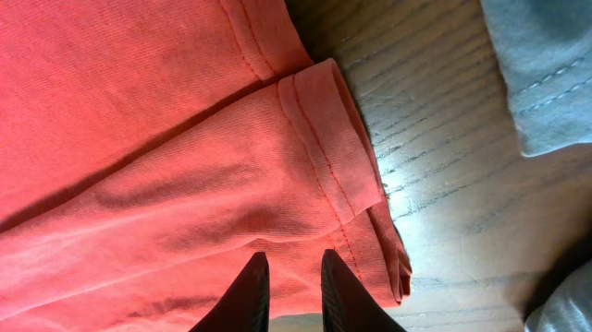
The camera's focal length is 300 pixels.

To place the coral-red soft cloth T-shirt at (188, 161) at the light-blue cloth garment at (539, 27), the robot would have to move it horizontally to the right in the image.
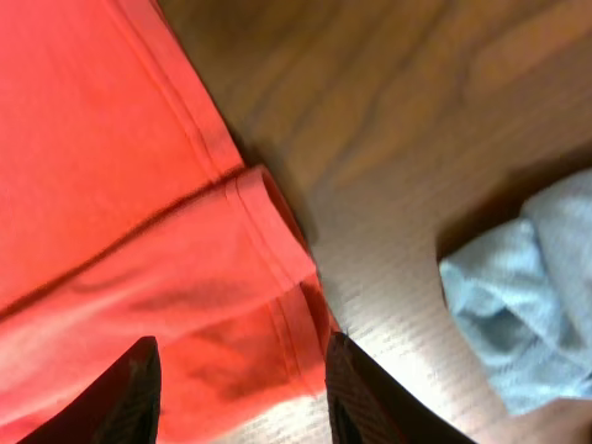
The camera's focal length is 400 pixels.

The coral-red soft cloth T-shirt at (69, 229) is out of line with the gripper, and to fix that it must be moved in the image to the right.
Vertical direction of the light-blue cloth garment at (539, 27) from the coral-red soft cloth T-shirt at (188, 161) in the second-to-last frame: up
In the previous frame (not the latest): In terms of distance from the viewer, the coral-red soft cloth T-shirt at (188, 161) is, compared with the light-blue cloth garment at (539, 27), farther.
